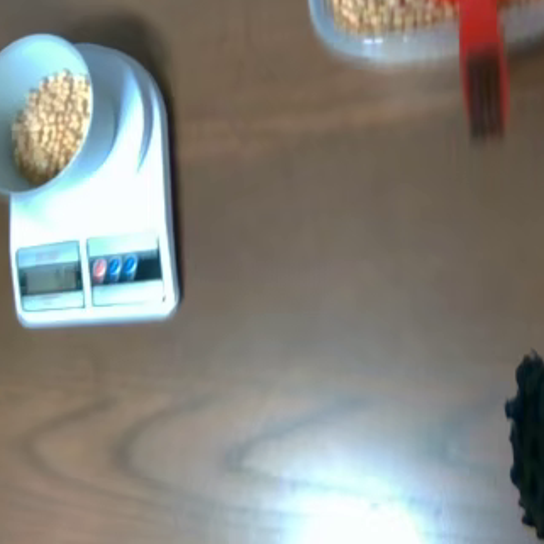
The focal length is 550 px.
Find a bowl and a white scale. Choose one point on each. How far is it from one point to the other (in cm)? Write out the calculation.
Bowl: at (43, 55), depth ≈ 41.5 cm
White scale: at (92, 231), depth ≈ 43.9 cm
Gap in the image plane ≈ 13.7 cm
Depth gap = 43.9 − 41.5 = 2.4 cm
Straight-line distance = √(gap in the image plane² + depth gap²) = √(13.7² + 2.4²) = 13.9 cm
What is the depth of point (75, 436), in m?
0.45
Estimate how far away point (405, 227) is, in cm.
36.5
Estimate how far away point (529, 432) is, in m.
0.08
